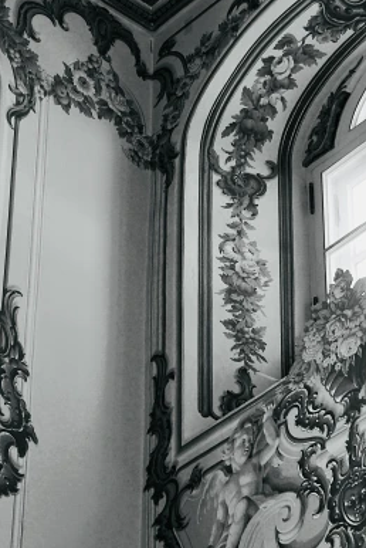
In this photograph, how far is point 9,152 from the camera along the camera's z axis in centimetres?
689

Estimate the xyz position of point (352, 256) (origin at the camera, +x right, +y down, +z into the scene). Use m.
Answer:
(0.67, -0.07, 6.84)

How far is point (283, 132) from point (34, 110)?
1059 mm

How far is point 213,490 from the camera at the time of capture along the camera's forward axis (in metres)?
6.32

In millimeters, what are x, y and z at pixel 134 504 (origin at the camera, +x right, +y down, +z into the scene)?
(-183, 859, 6533)

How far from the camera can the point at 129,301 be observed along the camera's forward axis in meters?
6.99

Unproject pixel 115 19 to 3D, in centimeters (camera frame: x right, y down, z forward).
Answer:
(-30, -113, 770)

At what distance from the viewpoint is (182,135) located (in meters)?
7.32

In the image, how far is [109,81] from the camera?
746 centimetres

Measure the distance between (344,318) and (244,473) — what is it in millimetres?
666

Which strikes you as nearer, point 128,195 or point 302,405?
point 302,405

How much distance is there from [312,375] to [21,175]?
4.94 ft

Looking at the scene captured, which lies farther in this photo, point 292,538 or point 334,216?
point 334,216

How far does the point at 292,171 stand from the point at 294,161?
0.05 meters

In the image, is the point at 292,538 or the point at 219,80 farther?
the point at 219,80

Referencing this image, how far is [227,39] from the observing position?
24.2ft

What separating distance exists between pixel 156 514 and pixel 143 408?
1.55 feet

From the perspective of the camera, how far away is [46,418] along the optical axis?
6.44 metres

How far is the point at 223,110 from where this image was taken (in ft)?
24.0

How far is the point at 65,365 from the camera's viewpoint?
260 inches

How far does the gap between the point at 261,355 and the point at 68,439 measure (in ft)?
2.80
